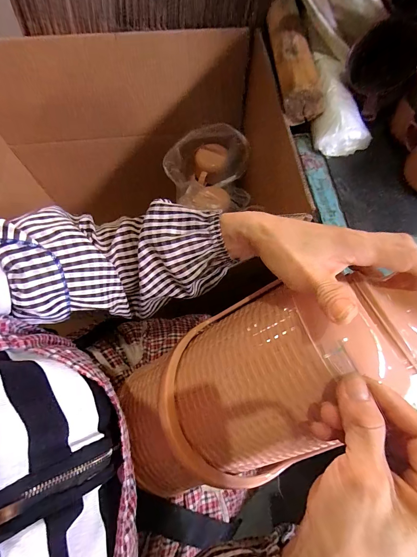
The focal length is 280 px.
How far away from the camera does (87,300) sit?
269mm

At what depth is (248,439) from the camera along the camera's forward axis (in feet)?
0.82

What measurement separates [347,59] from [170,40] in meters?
0.36

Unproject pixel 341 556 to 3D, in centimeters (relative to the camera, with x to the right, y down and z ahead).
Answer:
(7.3, 15.1, 15.3)

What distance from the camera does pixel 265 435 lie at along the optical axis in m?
0.24

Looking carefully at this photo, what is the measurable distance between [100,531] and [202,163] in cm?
76.5

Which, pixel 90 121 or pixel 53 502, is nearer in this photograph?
pixel 53 502

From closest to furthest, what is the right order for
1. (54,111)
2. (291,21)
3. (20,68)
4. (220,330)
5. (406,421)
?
(406,421)
(220,330)
(291,21)
(20,68)
(54,111)

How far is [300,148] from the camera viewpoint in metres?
0.50

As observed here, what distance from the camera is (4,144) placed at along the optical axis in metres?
0.82

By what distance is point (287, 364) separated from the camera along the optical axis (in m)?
0.23

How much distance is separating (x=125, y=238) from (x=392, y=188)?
436 millimetres

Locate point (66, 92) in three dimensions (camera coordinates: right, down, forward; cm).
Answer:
(-36.0, -47.0, 71.1)

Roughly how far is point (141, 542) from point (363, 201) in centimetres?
54.1

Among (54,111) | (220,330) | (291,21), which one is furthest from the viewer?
(54,111)

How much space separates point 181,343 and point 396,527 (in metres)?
0.22

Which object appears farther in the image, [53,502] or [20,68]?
[20,68]

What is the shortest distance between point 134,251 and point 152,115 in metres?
0.65

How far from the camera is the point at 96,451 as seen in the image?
204mm

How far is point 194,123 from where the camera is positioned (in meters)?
0.81

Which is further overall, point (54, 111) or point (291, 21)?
point (54, 111)

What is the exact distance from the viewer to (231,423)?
0.25 meters

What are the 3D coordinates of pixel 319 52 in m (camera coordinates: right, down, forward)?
(0.202, -0.411, 0.502)
